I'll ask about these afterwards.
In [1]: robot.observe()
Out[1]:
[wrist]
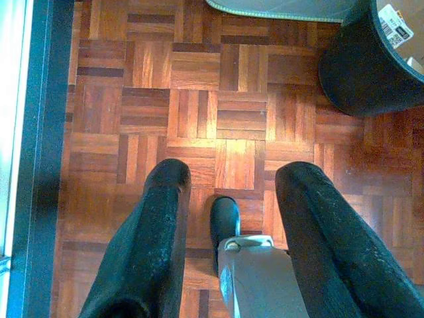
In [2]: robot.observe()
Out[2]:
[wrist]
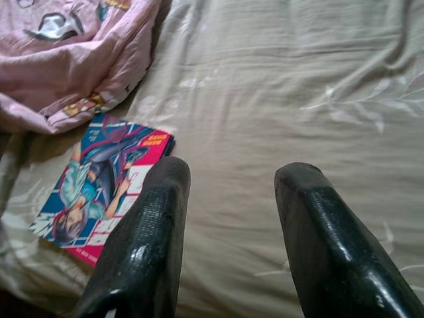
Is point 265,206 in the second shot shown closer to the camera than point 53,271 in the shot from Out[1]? yes
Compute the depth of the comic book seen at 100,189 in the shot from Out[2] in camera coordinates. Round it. roughly 15 inches
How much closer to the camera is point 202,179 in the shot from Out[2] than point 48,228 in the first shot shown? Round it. 11 inches
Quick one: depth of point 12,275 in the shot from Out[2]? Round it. roughly 16 inches
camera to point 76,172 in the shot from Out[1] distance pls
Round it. roughly 27 inches
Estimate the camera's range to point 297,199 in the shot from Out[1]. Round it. roughly 3 inches
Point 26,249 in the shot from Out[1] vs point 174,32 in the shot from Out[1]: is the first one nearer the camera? yes
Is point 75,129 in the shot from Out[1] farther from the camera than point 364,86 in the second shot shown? yes
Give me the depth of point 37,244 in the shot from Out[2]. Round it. roughly 15 inches
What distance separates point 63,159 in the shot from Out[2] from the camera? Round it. roughly 17 inches
